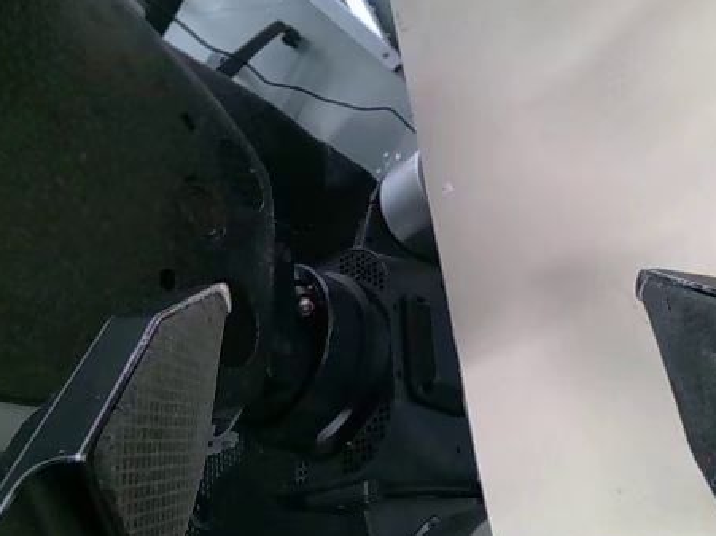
Q: Is the spot at pixel column 389, row 417 or is the spot at pixel column 595, row 233 the farther one from the camera?
1: the spot at pixel column 595, row 233
2: the spot at pixel column 389, row 417
A: 2
Q: Is the spot at pixel column 630, row 174 nearer to the camera than the spot at pixel column 194, row 355, or the other way round?
1: the spot at pixel column 194, row 355
2: the spot at pixel column 630, row 174
A: 1
Q: How far would I have to move to get from the spot at pixel column 389, row 417 to the spot at pixel column 595, row 233 in a straight line?
1: 5.6 inches
2: 3.1 inches
3: 1.7 inches
4: 0.9 inches
A: 1
Q: Give me the direct distance from the spot at pixel column 494, row 331 to the spot at pixel column 630, row 174.
1: 2.4 inches
2: 4.6 inches
A: 1
Q: The spot at pixel column 653, row 279 and the spot at pixel column 529, row 143: how much farther off is the second one?
1: 4.2 inches
2: 6.6 inches
A: 1
Q: Please tell me the depth of the spot at pixel column 494, row 331 as seen from the camera.
1: 13.2 inches
2: 7.4 inches
A: 2
